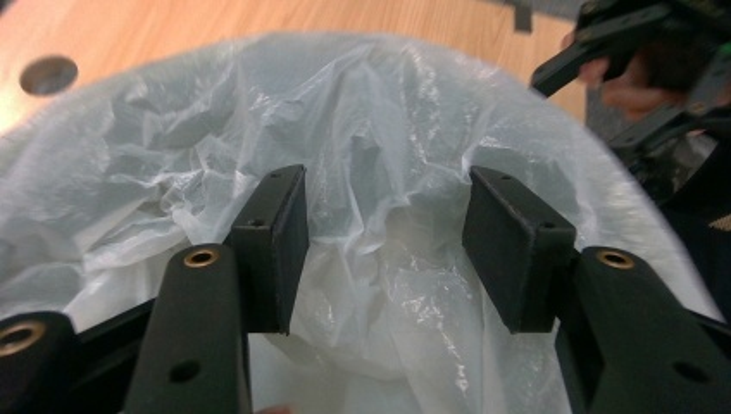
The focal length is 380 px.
Input: How far away from the viewer does pixel [693, 83] sit (metres)? Number only.
Output: 0.210
Input: I need to know if pixel [421, 28] is closer than 0.8 meters to the camera.
Output: yes
Input: In this image, which is closer: pixel [254, 256] or pixel [240, 25]?
Output: pixel [254, 256]
